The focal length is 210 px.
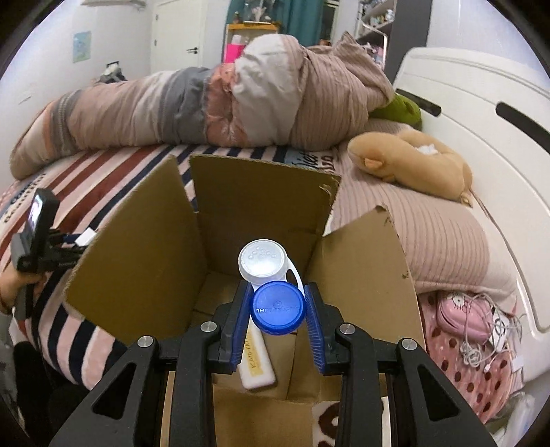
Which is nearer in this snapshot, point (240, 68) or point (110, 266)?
point (110, 266)

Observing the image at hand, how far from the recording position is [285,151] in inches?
23.76

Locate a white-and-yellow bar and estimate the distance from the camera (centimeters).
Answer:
[256,361], 19.3 centimeters

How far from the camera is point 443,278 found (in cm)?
23.9

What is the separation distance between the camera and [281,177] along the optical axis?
0.169 metres

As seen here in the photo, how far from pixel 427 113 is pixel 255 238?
965 millimetres

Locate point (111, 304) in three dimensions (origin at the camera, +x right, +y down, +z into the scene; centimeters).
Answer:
(-11.1, 4.7, 10.7)

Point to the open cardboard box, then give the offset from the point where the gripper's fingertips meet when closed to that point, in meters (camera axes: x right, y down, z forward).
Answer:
(261, 206), offset (-0.013, -0.062, 0.065)

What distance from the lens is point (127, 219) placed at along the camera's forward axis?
12.2 centimetres

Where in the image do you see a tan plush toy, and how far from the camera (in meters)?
(409, 162), 0.334 meters

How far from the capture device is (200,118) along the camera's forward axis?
501 millimetres

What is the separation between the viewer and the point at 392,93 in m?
0.467

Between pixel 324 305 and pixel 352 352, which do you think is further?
pixel 324 305

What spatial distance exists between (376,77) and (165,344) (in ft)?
2.307

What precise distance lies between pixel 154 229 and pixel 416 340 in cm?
19.9

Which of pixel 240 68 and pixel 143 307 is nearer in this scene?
pixel 143 307

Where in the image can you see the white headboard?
(481,113)

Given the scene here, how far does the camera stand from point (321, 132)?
0.531 m

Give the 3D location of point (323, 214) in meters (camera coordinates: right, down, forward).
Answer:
(0.044, -0.018, 0.186)

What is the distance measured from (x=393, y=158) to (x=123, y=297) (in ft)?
1.460

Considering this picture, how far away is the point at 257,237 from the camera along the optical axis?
22.4cm
